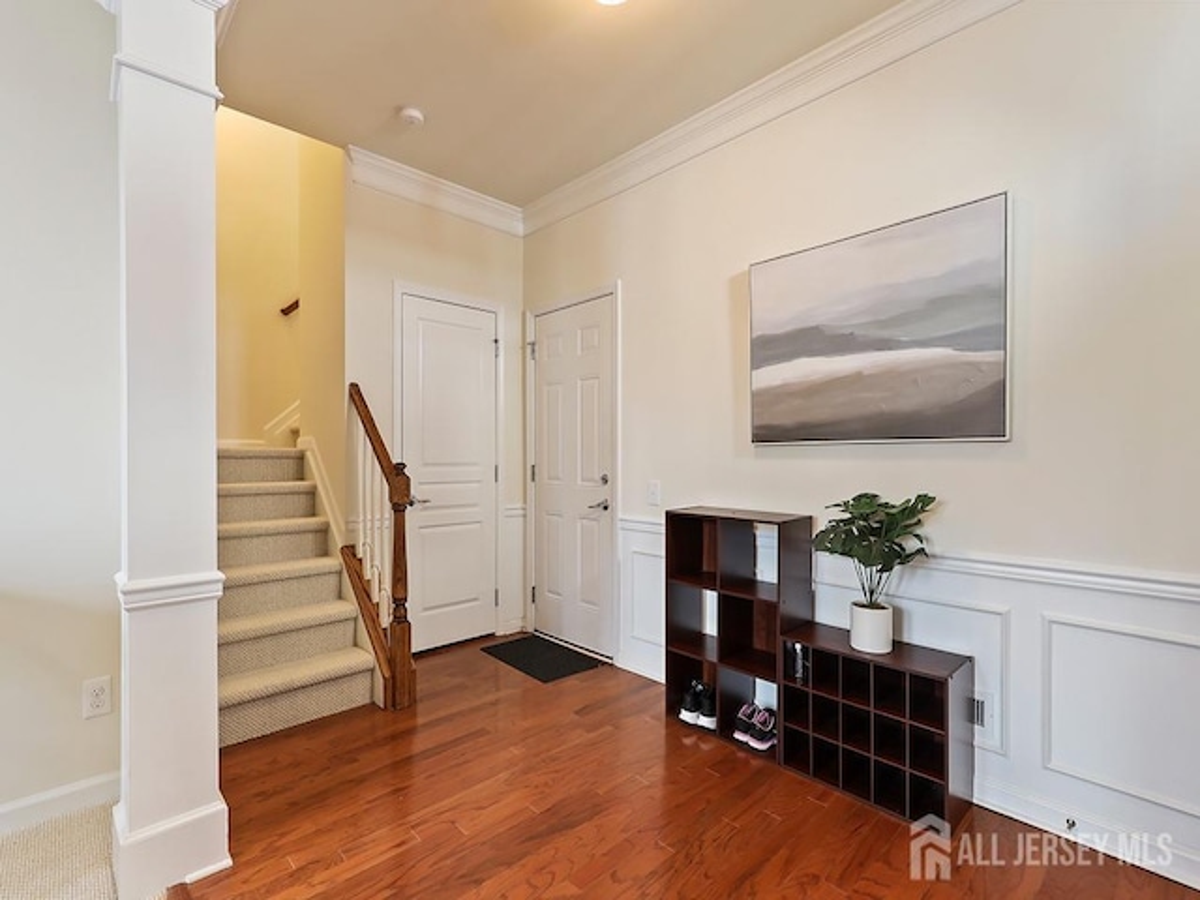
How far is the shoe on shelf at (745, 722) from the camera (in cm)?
244.3
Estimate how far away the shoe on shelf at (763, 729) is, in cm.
237.5
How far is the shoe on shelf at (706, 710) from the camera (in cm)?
258.7
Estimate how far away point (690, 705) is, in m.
2.621
